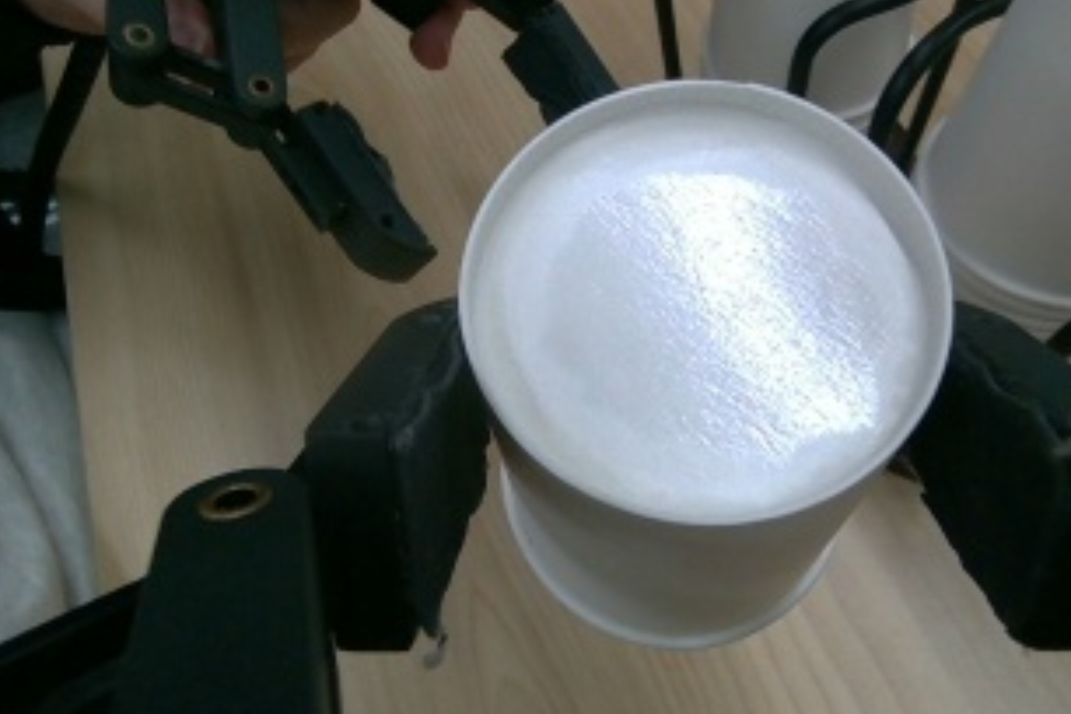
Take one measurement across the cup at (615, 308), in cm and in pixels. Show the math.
Physical span ≈ 5.2 cm
Endpoints: (477, 220), (872, 472)
Span in pixels = √((872 − 477)² + (472 − 220)²) = 469 px
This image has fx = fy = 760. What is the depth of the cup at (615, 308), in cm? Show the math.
Distance from the camera = focal length × physical span ÷ span in pixels = 760 × 5.2 ÷ 469 = 8.4 cm
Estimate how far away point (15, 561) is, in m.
0.262
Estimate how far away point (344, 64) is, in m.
0.401
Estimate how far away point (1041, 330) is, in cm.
20.4
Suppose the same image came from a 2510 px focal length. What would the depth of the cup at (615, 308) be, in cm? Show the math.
Distance from the camera = focal length × physical span ÷ span in pixels = 2510 × 5.2 ÷ 469 = 27.8 cm
